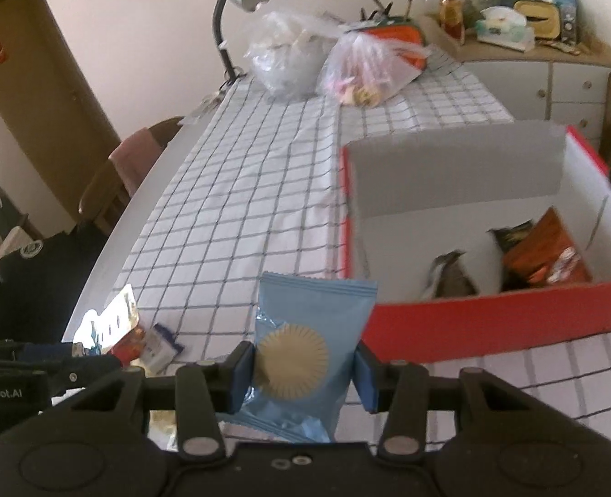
Input: Which one's nearer, the pale blue packet near x=305, y=350 or the orange bag near x=546, y=255?
Output: the pale blue packet
Input: Say how far the checked tablecloth near x=242, y=196 is from the orange bag near x=546, y=255. Use cm.
Output: roughly 43.7 cm
Input: Is the checked tablecloth near x=242, y=196 nearer to the point the photo was taken from than pixel x=163, y=72?
Output: yes
Input: how far away is pixel x=109, y=210 from the camera in this shot
Use cm.
Output: roughly 85.7 cm
Input: At what distance from the camera does pixel x=274, y=245 appear (cm)?
Output: roughly 43.5 cm
